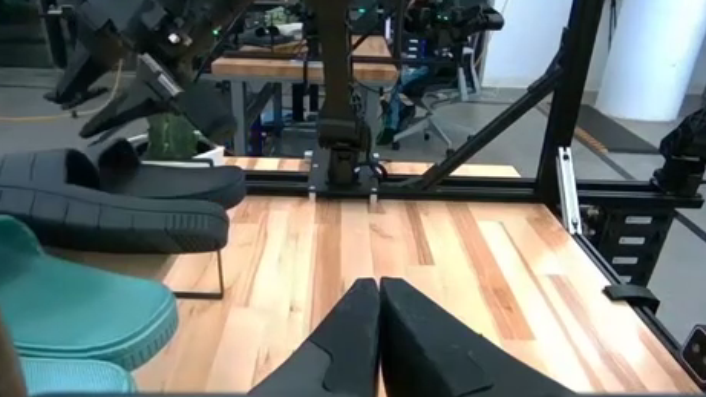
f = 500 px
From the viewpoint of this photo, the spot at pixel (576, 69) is 0.81 metres away.
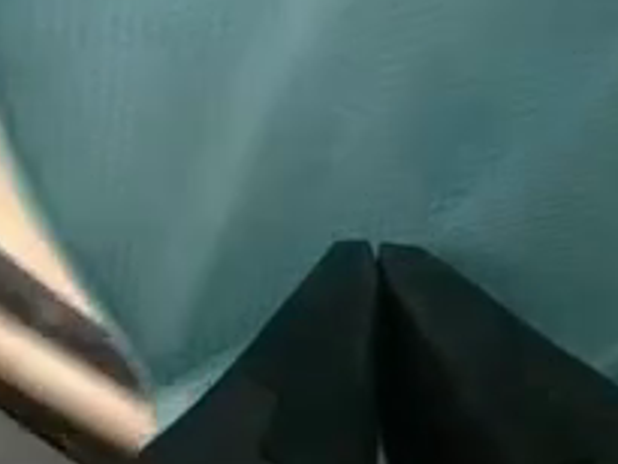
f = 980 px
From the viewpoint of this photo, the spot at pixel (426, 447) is 0.08 metres away.
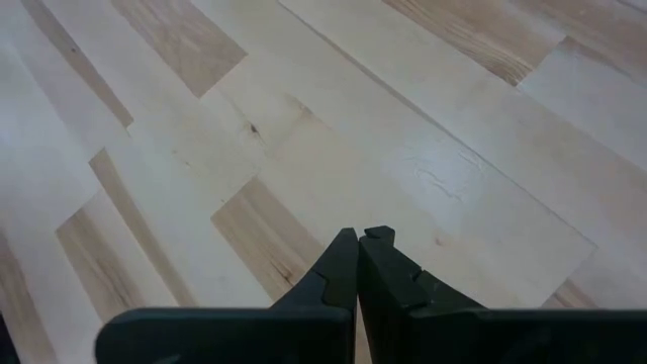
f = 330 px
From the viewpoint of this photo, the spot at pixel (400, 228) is 0.17 metres away.
